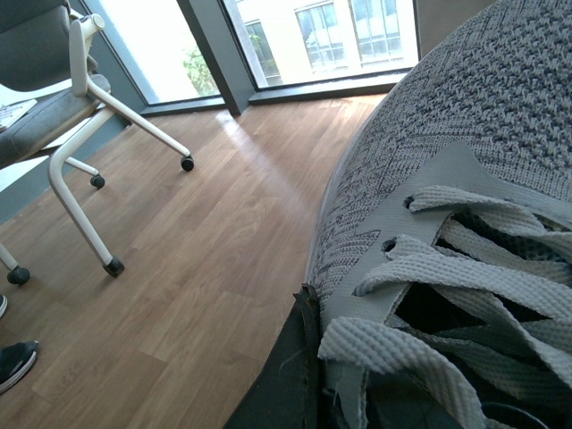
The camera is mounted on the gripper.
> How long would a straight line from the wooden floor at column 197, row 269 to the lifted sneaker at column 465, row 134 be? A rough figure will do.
The distance is about 906 mm.
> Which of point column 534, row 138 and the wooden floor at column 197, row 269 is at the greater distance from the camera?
That would be the wooden floor at column 197, row 269.
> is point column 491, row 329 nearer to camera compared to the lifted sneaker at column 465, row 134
yes
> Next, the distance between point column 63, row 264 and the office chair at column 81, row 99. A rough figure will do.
Just about 579 mm.
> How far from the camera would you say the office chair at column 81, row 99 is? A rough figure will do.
Its depth is about 934 mm.
